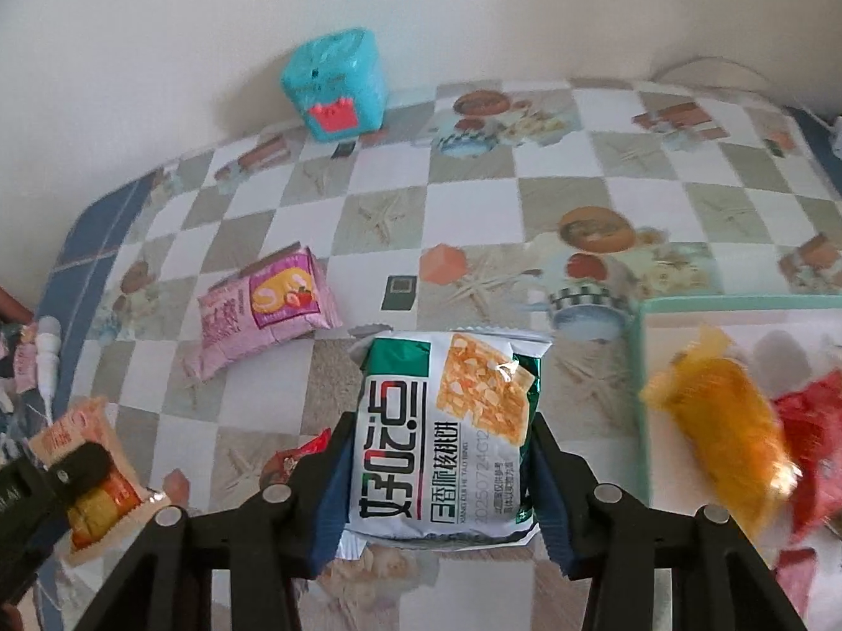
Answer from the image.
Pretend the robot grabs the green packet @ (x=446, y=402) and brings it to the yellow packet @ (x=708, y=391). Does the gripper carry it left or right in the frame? right
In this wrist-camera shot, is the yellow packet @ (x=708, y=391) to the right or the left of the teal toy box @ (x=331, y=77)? right
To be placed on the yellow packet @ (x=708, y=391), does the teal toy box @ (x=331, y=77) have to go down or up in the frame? down
